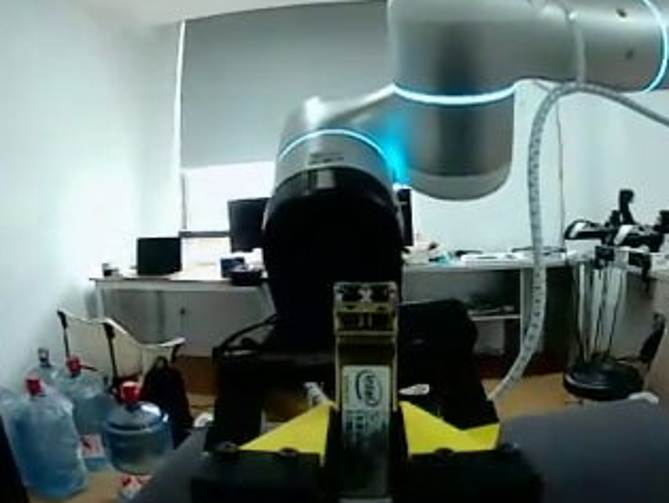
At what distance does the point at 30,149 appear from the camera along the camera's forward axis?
1.95m

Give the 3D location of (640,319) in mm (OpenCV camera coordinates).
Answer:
(1485, 347, 1796)

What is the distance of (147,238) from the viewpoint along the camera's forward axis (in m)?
2.59

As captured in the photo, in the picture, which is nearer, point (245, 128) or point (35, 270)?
point (35, 270)

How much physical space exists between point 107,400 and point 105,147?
172.0 cm

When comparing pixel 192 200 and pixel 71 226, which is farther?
pixel 192 200

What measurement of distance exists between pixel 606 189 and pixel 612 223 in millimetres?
624

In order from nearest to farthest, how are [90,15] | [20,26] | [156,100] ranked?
[20,26] → [90,15] → [156,100]

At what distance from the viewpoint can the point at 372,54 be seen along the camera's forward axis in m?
2.81

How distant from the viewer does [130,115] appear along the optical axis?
289.3 cm

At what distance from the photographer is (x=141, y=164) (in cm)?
305.6

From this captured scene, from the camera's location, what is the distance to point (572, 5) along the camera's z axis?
27.8 cm

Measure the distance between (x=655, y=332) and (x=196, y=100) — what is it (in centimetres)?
309.6

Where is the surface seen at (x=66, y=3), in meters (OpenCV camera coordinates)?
(-1.663, -1.482, 2.050)

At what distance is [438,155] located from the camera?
330mm

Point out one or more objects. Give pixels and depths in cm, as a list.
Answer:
- optical module (366, 357): 10.0 cm

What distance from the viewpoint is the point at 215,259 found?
304.6 cm

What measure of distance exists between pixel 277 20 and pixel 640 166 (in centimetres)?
277.7
